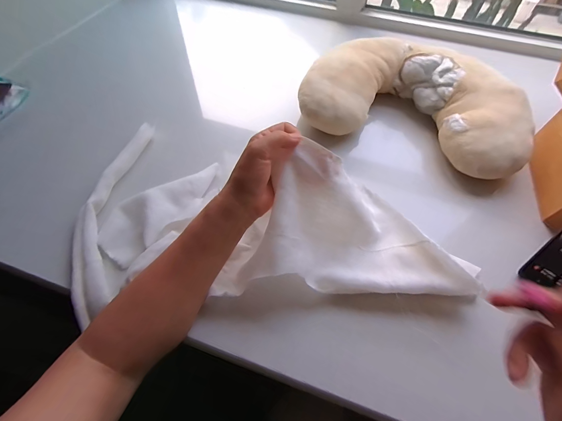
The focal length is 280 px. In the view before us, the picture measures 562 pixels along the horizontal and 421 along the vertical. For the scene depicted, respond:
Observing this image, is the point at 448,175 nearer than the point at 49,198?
Yes

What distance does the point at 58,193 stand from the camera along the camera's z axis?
744 millimetres

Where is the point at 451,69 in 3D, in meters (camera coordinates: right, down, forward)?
(0.319, -0.262, 0.521)

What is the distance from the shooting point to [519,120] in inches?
18.02

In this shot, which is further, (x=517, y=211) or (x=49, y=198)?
(x=49, y=198)

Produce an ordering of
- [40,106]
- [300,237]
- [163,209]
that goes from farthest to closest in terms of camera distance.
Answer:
[40,106]
[163,209]
[300,237]

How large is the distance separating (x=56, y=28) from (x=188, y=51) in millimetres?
484

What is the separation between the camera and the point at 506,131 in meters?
0.449

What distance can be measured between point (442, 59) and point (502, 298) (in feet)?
1.653

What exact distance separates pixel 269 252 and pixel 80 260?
0.829ft

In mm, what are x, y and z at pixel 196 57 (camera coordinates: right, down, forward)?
(-368, -662, 1210)

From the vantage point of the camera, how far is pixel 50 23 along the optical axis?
30.09 inches

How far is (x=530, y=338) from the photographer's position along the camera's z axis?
0.209 meters

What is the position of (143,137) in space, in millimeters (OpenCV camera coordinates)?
(-242, -129, 493)

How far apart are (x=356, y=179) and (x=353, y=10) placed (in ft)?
1.708

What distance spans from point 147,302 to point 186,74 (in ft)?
3.845

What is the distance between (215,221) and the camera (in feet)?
1.013

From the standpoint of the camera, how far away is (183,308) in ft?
1.021

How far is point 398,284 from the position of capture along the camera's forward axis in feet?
1.137

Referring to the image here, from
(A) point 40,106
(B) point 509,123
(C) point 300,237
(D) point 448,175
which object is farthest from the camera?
(A) point 40,106

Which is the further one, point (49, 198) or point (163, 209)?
point (49, 198)

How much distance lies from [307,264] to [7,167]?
27.28 inches

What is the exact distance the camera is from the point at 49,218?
749mm
